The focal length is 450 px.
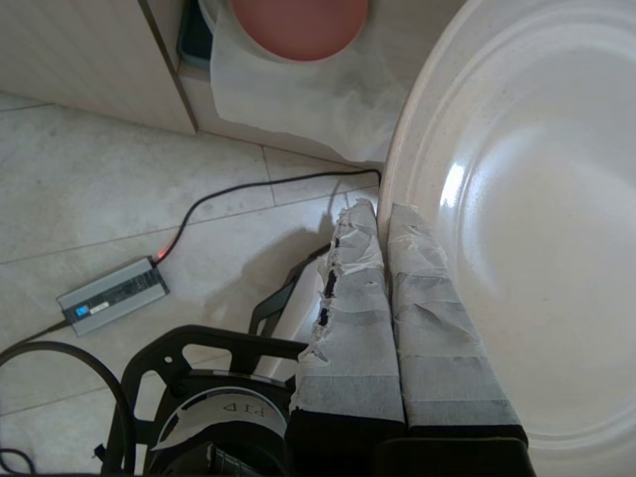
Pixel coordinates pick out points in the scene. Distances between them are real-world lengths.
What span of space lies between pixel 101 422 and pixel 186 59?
35.53 inches

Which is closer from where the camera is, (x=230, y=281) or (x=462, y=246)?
(x=462, y=246)

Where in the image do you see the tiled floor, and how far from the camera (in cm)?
(39, 177), 107.2 cm

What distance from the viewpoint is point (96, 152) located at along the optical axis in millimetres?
1085

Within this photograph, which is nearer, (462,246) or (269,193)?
(462,246)

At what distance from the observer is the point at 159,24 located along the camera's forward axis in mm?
522

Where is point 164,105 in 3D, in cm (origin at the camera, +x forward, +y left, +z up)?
(83.8, 27.7, 24.2)

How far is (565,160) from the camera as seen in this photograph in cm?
16.3

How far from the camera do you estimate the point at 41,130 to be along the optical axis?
106.5cm

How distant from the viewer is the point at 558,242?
6.60 inches

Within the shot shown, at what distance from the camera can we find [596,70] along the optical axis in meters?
0.157

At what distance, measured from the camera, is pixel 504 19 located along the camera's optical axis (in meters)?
0.138

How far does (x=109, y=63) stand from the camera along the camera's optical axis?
25.41 inches

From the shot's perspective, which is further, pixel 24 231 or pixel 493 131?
pixel 24 231

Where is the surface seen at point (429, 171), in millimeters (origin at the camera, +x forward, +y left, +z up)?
(146, -37, 22)

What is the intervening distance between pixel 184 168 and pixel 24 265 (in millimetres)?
429

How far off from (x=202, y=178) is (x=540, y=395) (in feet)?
3.424

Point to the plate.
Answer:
[592, 226]

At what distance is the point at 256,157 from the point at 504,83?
3.362 feet
